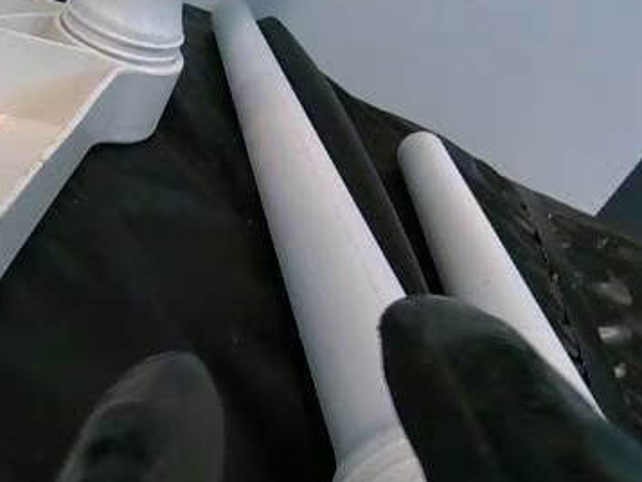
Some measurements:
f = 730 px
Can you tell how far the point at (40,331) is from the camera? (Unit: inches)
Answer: about 7.4 in
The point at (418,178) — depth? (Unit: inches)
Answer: about 14.7 in
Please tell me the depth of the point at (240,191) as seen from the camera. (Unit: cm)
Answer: about 31.2 cm
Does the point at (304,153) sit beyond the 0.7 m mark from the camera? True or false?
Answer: false
